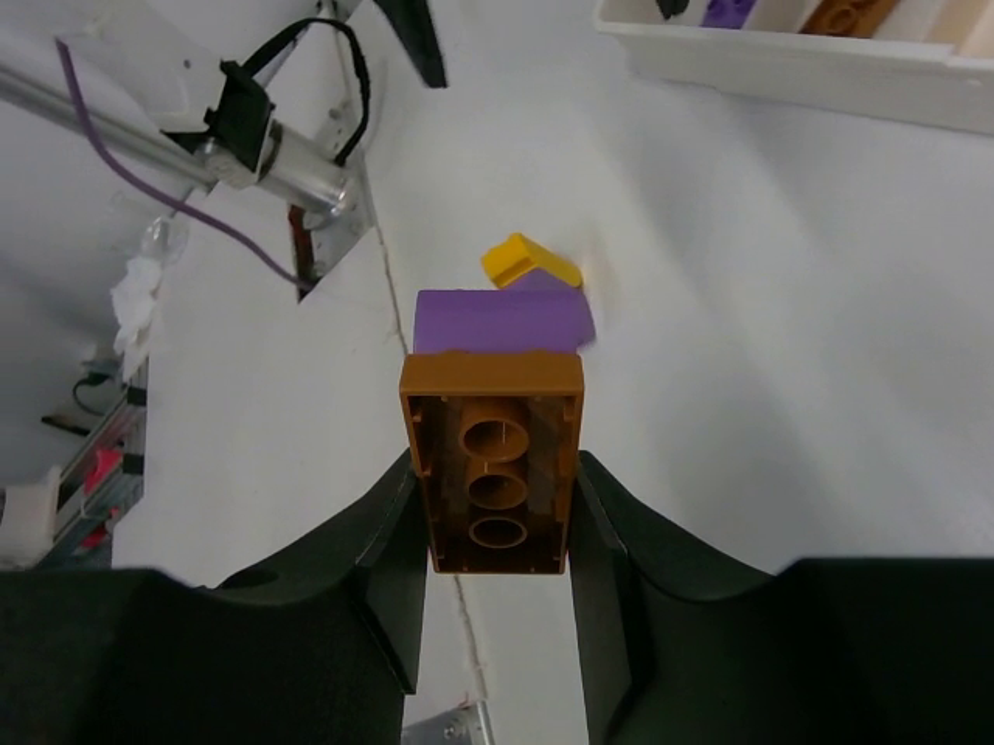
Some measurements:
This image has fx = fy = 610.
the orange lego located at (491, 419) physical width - 3.1 cm
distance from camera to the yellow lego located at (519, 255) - 35.1 cm
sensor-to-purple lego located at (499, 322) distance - 11.7 cm
